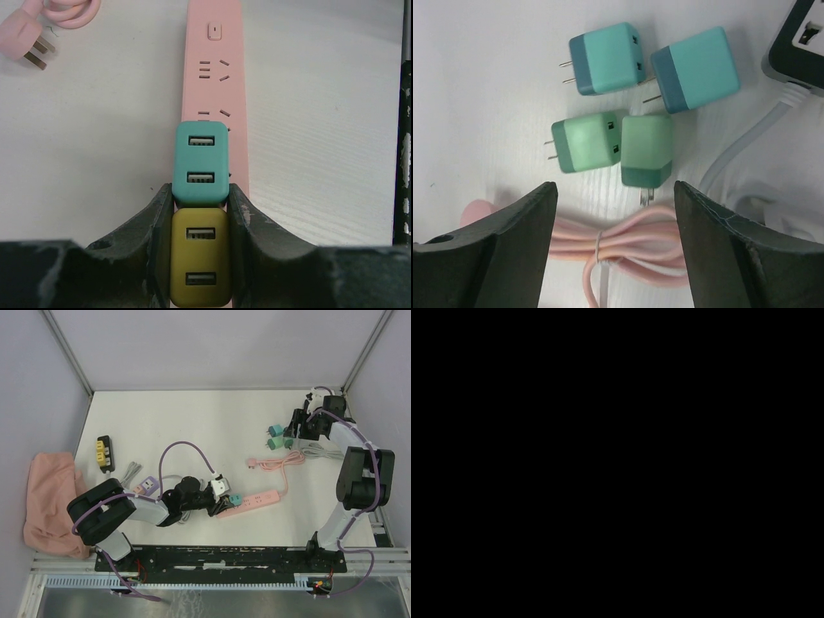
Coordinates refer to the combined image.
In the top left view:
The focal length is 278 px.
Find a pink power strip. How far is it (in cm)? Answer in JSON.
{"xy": [214, 58], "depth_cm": 20.3}
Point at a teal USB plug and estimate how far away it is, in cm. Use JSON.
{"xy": [201, 163], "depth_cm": 12.6}
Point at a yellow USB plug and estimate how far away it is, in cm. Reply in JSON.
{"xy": [201, 256], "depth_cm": 11.3}
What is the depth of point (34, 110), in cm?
21.5
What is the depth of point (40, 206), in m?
0.188
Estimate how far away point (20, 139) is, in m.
0.205
